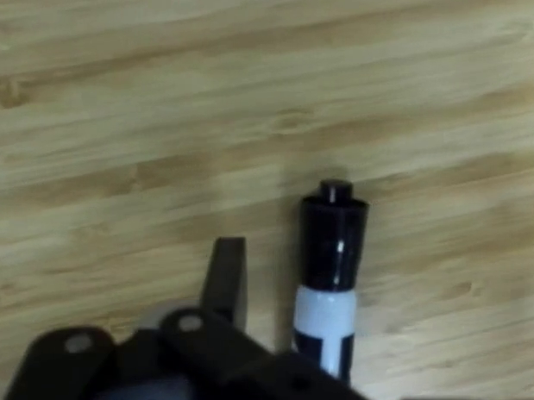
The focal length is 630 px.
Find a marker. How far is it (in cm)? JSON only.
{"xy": [332, 212], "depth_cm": 16.8}
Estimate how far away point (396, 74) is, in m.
0.18
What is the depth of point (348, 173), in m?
0.18
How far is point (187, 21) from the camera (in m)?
0.17
